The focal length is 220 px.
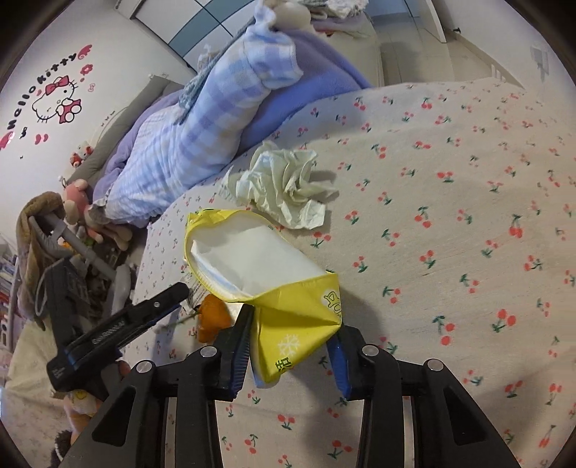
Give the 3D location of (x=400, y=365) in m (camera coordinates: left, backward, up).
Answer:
(-0.042, -0.068, -0.042)

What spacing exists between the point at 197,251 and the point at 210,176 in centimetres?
26.1

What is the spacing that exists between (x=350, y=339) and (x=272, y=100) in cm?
27.4

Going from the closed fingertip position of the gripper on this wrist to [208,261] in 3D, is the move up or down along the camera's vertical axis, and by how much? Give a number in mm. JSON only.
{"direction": "up", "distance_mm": 32}

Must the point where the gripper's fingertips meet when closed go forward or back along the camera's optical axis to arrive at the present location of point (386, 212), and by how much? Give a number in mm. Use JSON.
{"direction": "forward", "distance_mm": 24}

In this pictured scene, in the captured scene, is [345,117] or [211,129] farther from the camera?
[211,129]

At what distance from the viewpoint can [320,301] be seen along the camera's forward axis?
0.326 feet

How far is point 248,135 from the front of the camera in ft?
0.922

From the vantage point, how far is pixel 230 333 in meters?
0.088

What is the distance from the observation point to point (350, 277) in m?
0.149

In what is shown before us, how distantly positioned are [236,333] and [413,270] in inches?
4.42

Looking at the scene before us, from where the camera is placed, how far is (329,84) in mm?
207

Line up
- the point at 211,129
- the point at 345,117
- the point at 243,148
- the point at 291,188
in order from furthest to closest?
the point at 243,148
the point at 211,129
the point at 345,117
the point at 291,188

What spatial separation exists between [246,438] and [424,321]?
156 mm

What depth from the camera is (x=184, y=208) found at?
0.343 meters

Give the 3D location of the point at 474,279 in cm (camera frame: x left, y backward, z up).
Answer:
(-11.4, -10.2, -1.6)

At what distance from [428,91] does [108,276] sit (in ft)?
5.378

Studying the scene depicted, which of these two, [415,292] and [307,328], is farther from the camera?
[415,292]

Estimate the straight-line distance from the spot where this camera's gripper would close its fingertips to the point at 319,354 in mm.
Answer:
35

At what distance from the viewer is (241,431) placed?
133mm

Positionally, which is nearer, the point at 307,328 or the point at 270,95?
the point at 307,328

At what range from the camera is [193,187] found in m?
0.359

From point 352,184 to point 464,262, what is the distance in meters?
0.113

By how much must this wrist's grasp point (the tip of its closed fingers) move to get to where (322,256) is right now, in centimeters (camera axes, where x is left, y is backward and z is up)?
(-2.4, -3.8, 3.4)

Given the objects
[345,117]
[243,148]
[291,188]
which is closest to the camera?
[291,188]

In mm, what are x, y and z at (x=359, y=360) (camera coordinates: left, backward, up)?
(-26, -72, -39)

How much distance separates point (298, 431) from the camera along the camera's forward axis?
0.115 metres
